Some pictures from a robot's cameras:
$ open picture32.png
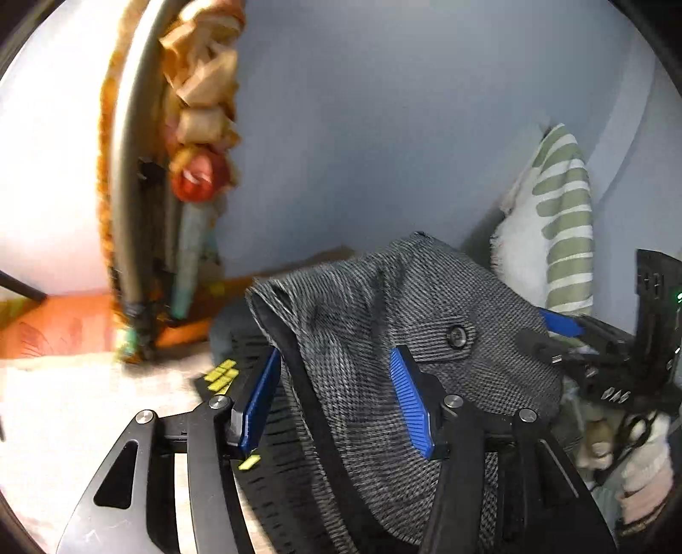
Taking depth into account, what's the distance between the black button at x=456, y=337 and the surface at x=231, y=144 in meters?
0.186 meters.
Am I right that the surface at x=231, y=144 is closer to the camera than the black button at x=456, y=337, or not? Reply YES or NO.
YES.
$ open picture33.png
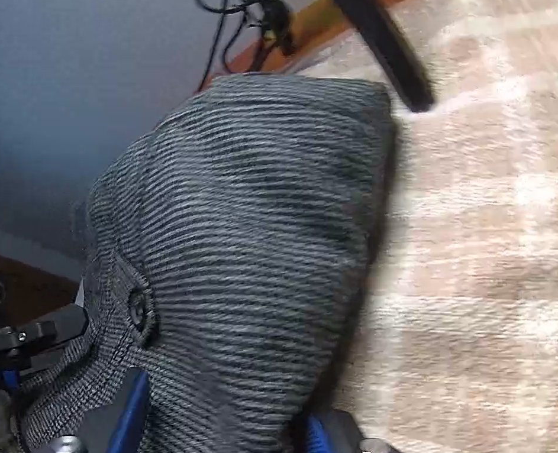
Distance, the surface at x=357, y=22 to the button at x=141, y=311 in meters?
0.135 meters.
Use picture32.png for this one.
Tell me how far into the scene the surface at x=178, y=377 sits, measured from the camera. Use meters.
0.186 meters.
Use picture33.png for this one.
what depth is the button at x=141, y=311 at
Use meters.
0.124 meters.
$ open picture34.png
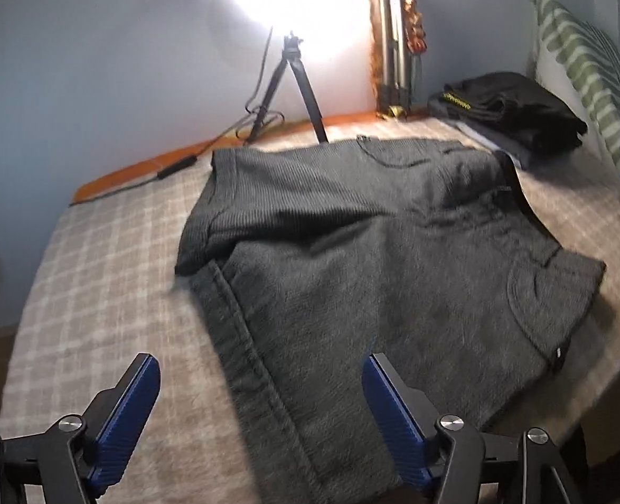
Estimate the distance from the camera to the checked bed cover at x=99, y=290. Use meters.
0.289 meters.
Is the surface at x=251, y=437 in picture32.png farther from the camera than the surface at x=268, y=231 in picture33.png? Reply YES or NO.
NO.
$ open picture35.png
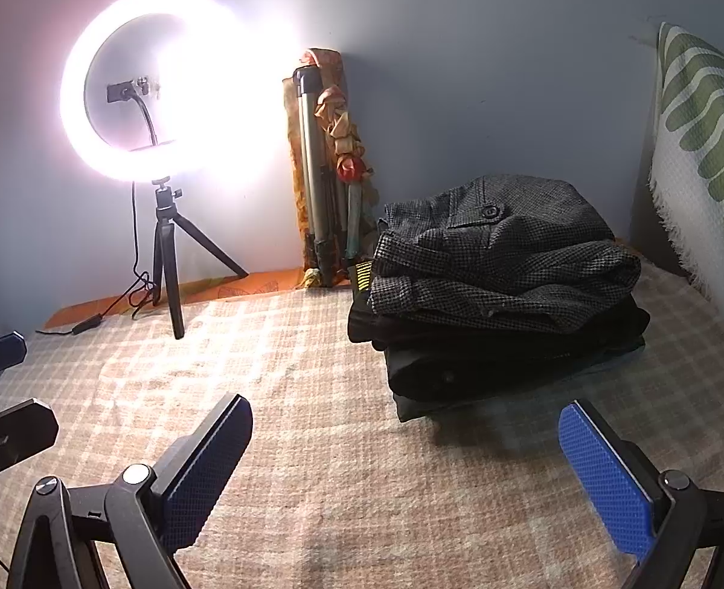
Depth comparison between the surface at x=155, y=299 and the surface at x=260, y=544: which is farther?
The surface at x=155, y=299.
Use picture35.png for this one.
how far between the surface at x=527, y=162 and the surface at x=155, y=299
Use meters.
0.631 meters.
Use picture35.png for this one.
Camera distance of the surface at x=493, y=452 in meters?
0.269 meters.
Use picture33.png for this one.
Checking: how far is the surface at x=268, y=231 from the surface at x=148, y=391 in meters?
0.062 meters.
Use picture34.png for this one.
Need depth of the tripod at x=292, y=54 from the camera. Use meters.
0.458 meters.
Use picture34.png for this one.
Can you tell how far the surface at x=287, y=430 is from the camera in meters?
0.176 meters.
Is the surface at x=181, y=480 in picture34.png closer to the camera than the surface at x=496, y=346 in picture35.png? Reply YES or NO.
YES.
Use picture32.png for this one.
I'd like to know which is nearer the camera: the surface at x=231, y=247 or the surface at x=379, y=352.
The surface at x=379, y=352.
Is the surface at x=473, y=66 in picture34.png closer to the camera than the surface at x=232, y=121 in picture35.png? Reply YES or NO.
NO.
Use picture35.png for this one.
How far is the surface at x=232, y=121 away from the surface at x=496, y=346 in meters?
0.453 meters.
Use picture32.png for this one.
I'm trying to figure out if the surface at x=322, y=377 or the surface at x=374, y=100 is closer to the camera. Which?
The surface at x=322, y=377.
